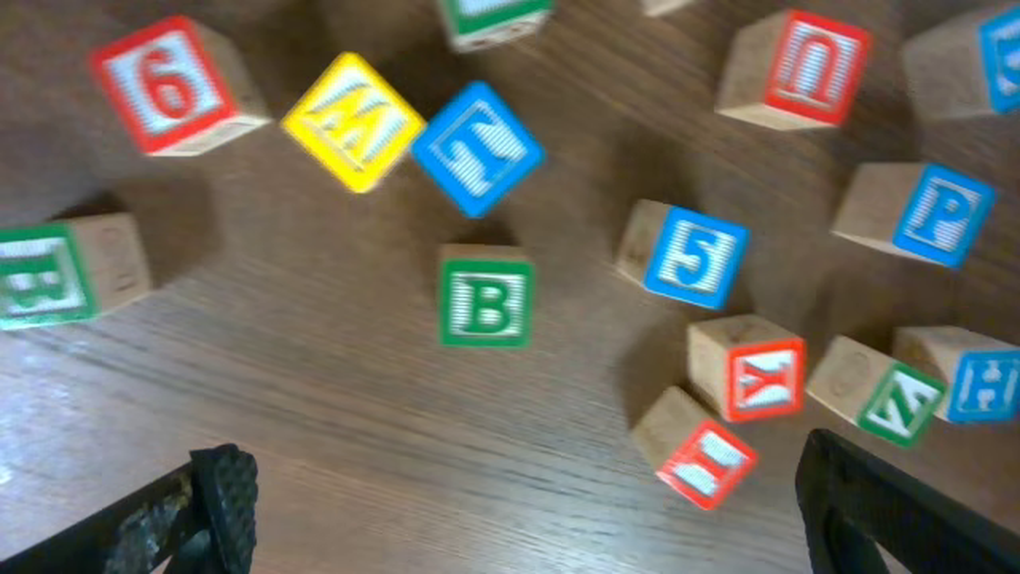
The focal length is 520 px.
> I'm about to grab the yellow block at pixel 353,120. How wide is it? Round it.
My estimate is 0.03m.
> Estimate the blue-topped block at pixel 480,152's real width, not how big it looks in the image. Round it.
I'd put it at 0.03m.
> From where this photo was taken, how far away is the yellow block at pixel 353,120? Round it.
Depth: 0.15m.
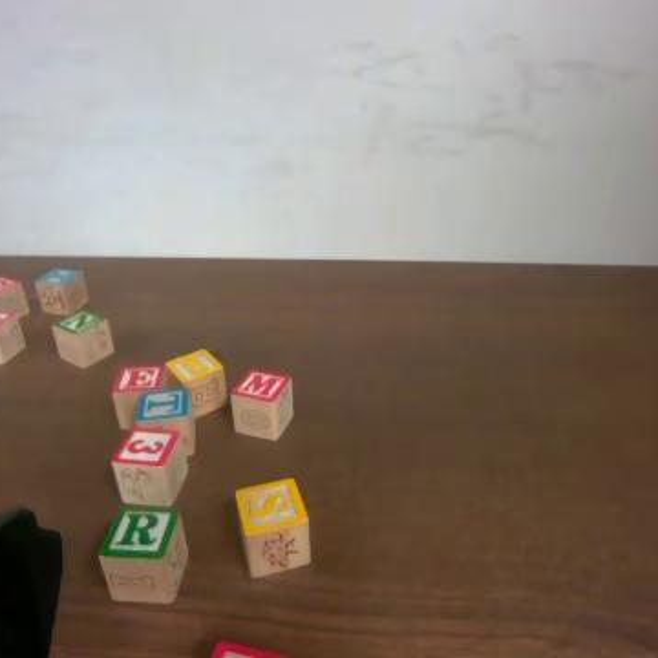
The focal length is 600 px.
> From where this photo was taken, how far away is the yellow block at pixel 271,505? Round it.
Depth: 0.29m.
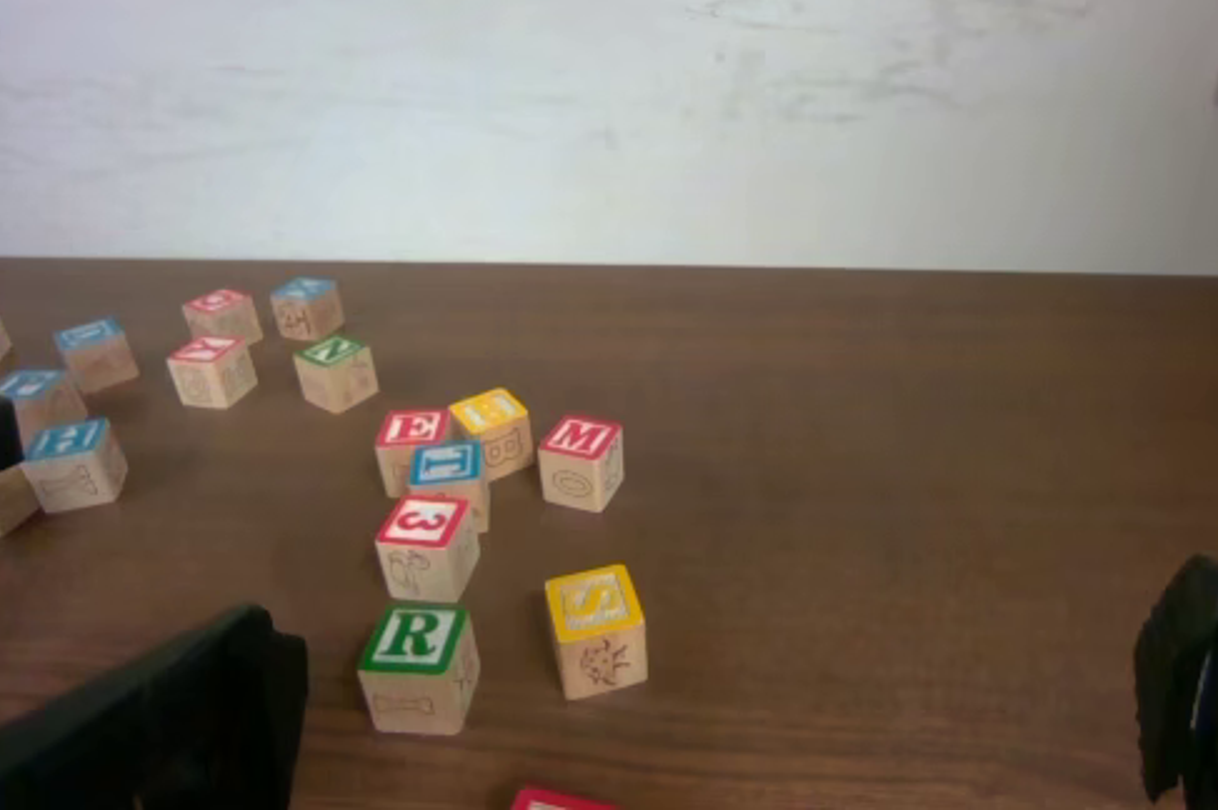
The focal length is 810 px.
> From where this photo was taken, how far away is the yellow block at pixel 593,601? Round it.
Depth: 0.29m.
